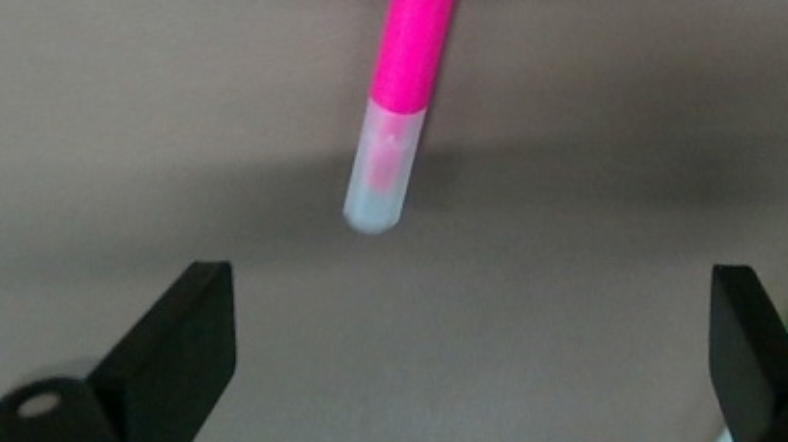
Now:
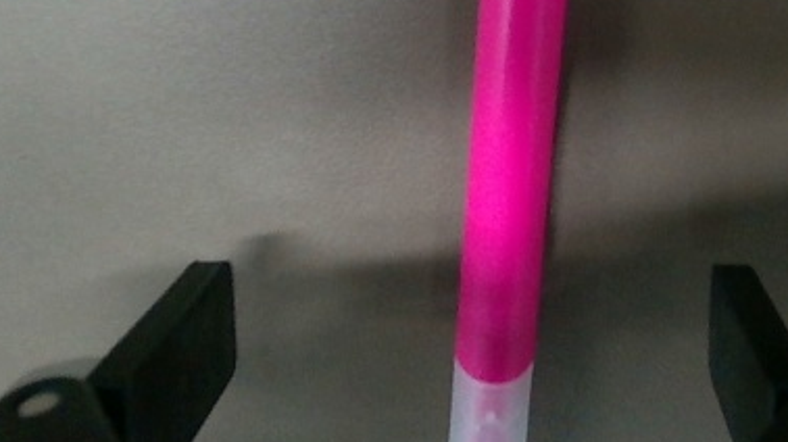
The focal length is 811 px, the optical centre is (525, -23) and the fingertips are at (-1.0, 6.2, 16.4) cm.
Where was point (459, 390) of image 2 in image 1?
[371, 118]
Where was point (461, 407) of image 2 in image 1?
[370, 130]
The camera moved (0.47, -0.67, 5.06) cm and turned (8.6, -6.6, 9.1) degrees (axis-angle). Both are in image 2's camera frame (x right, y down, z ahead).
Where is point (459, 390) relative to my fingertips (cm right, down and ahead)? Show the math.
Same point in image 1: (371, 118)
Lens distortion: small
Without the rotation = (371, 118) rotated by (-8.6, 6.6, -9.1) degrees = (496, 261)
Disparity in y = 261 - 390 = -129 px
Pixels from centre = 261 - (-23) = 284 px
Depth = (focal length * move down - pixels from centre * move ahead) / disparity = (811 * (-0.67) - 284 * 5.06) / (-129) = (-543.37 - 1437.04) / (-129) = -1980.41 / (-129) = 15.4 cm
Right of the camera = (x - centre x) * depth / focal length = (459 - 525) * 15.4 / 811 = -1.3 cm
Down from the camera = (y - centre y) * depth / focal length = (390 - (-23)) * 15.4 / 811 = 7.8 cm
Offset = (right, down, depth) - fingertips = (-1.3, 7.8, 15.4) - (-1.0, 6.2, 16.4) = (-0.3, 1.6, -1.0) cm
Between the fingers? maybe
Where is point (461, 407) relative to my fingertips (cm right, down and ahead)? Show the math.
Same point in image 1: (370, 130)
Lens distortion: small
Without the rotation = (370, 130) rotated by (-8.6, 6.6, -9.1) degrees = (497, 273)
Disparity in y = 273 - 407 = -134 px
Pixels from centre = 273 - (-23) = 296 px
Depth = (focal length * move down - pixels from centre * move ahead) / disparity = (811 * (-0.67) - 296 * 5.06) / (-134) = (-543.37 - 1497.76) / (-134) = -2041.13 / (-134) = 15.2 cm
Right of the camera = (x - centre x) * depth / focal length = (461 - 525) * 15.2 / 811 = -1.2 cm
Down from the camera = (y - centre y) * depth / focal length = (407 - (-23)) * 15.2 / 811 = 8.1 cm
Offset = (right, down, depth) - fingertips = (-1.2, 8.1, 15.2) - (-1.0, 6.2, 16.4) = (-0.2, 1.9, -1.2) cm
Between the fingers? maybe
